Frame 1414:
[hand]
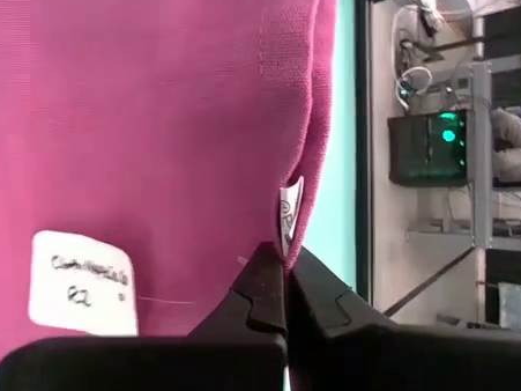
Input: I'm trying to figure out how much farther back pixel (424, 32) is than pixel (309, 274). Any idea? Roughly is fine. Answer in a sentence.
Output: Compared with pixel (309, 274), pixel (424, 32) is farther from the lens by 10 ft.
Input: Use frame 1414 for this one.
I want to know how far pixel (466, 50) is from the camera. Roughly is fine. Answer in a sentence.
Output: From the look of it, pixel (466, 50) is 10 ft from the camera.
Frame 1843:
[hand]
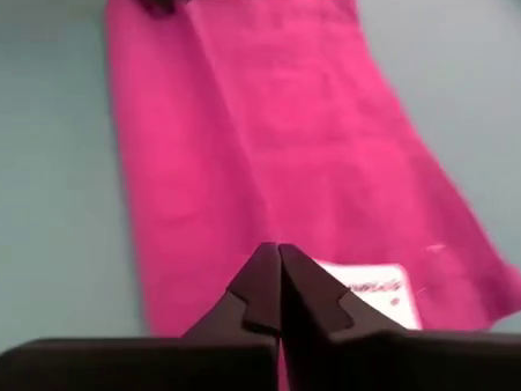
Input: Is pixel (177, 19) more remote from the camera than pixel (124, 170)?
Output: Yes.
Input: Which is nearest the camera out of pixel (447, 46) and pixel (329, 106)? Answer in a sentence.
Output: Of pixel (447, 46) and pixel (329, 106), the shallower in depth is pixel (329, 106).
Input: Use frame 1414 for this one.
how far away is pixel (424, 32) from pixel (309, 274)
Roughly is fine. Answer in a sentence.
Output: A string stretched from pixel (309, 274) to pixel (424, 32) would measure 12 ft.
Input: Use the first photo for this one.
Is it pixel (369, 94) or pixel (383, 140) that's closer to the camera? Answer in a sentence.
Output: Of the two, pixel (369, 94) and pixel (383, 140), the one nearest the camera is pixel (369, 94).
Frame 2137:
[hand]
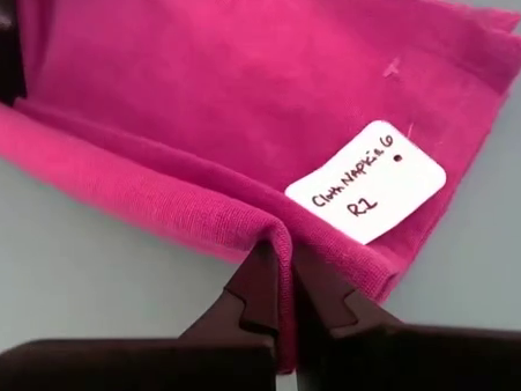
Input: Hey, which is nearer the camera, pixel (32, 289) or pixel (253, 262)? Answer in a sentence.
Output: Of pixel (32, 289) and pixel (253, 262), the one in front from the camera's view is pixel (253, 262).
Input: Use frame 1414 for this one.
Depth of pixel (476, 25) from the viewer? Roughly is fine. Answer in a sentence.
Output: Pixel (476, 25) has a depth from the camera of 10 ft.
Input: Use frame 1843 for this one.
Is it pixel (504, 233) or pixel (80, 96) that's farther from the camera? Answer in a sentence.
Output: For pixel (504, 233) versus pixel (80, 96), the deeper object is pixel (504, 233).
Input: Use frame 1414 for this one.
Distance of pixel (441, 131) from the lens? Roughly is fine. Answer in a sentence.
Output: Pixel (441, 131) is at a depth of 9 ft.
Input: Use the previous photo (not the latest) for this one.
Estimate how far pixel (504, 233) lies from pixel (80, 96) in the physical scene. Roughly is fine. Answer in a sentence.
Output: The Euclidean distance from pixel (80, 96) to pixel (504, 233) measures 1 ft.
